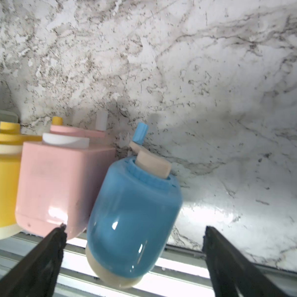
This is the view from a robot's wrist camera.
**If I want the fingers aimed exactly at the darker blue sharpener at (134, 205), how do I shift them without going forward?**
left by 0 centimetres; up by 1 centimetre

